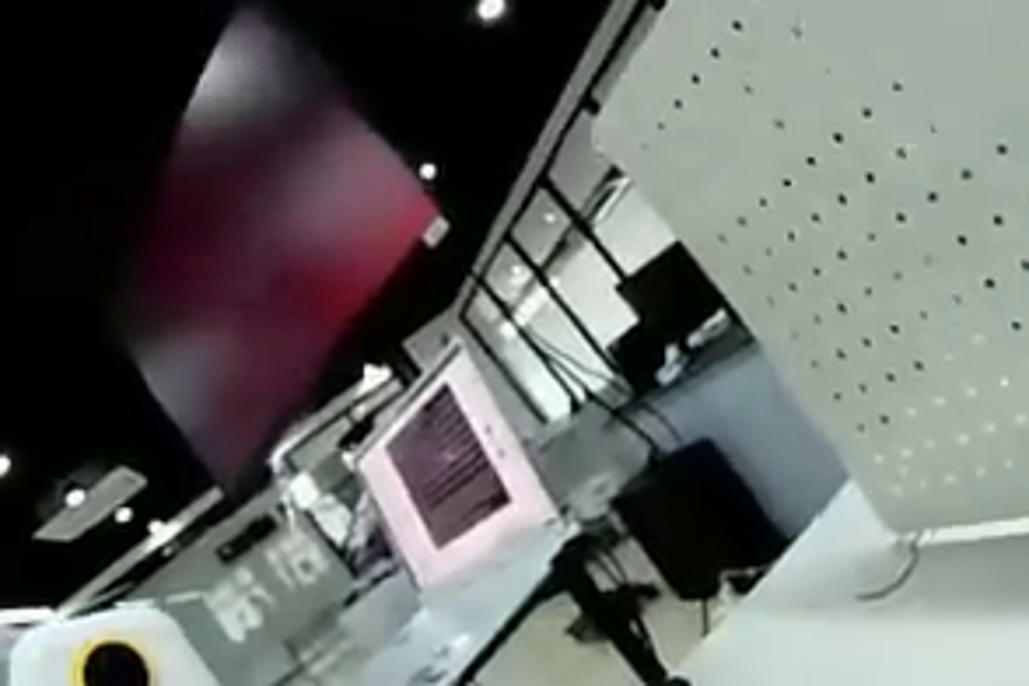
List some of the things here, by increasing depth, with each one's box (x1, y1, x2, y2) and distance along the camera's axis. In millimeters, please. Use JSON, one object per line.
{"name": "large display screen", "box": [116, 10, 438, 483], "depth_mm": 758}
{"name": "computer monitor", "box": [357, 346, 556, 588], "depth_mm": 900}
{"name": "computer monitor", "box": [616, 245, 724, 343], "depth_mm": 2819}

